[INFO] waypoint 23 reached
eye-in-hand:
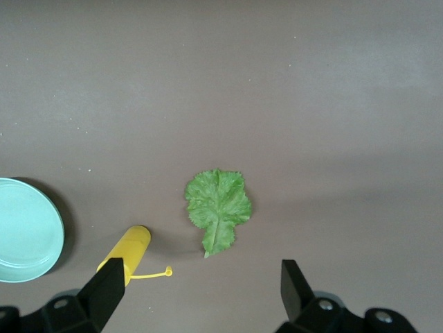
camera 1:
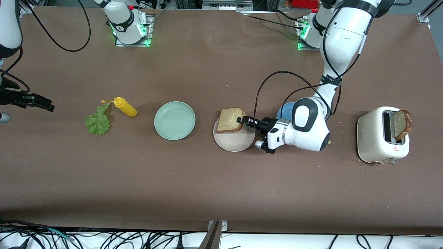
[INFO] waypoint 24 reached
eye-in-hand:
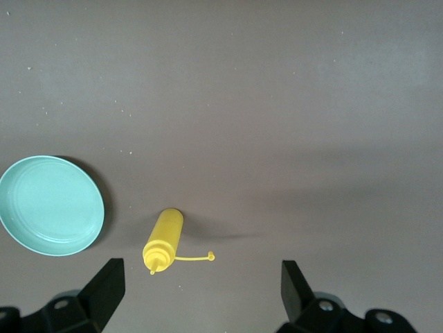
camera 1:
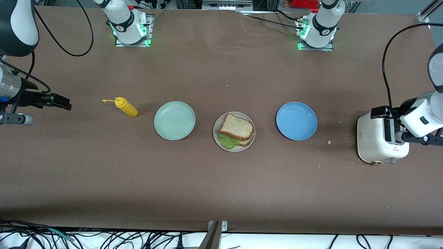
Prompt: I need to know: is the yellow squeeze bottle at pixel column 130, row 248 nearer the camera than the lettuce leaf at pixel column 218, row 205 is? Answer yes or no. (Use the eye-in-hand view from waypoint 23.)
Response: Yes

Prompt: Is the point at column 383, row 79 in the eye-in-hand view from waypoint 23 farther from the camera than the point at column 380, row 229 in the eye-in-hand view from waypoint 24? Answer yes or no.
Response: No

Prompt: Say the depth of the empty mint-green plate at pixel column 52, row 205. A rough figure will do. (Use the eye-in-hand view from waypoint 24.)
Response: 52 centimeters

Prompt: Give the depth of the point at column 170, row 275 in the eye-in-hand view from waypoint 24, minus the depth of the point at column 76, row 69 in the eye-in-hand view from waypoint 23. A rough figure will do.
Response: 10 centimeters

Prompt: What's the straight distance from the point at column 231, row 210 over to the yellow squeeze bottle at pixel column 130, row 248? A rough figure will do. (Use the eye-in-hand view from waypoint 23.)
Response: 18 centimeters

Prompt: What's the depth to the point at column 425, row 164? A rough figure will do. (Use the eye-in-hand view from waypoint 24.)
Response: 51 centimeters

